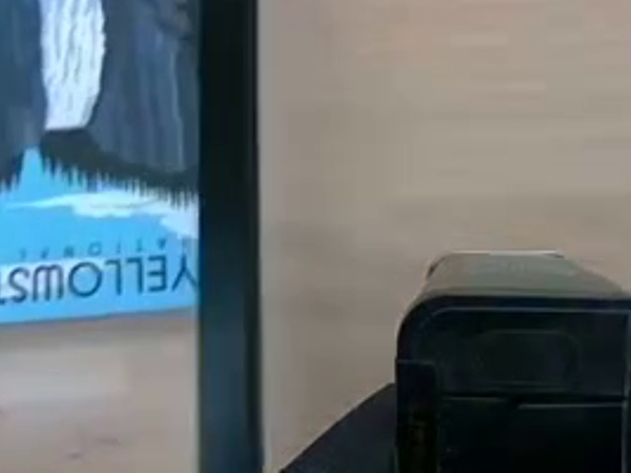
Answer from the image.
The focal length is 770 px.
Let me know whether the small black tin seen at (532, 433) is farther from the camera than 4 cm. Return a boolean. true
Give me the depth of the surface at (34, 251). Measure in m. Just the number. 0.358
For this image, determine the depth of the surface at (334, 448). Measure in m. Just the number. 0.080
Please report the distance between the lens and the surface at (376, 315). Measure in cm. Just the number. 17.7
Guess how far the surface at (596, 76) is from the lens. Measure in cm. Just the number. 17.5
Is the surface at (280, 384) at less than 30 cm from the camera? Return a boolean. true
